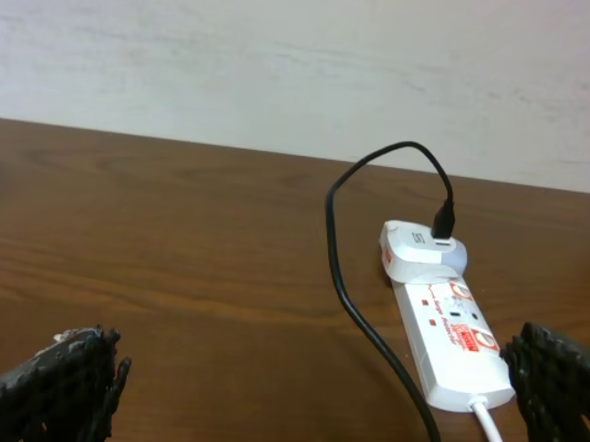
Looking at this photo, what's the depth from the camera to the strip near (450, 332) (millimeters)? 298 mm
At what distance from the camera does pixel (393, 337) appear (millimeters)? 317 mm
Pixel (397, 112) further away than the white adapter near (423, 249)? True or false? true
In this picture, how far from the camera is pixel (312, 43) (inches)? 20.8 in
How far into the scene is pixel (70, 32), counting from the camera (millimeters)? 536 mm
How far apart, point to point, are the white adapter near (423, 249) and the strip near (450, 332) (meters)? 0.071 m
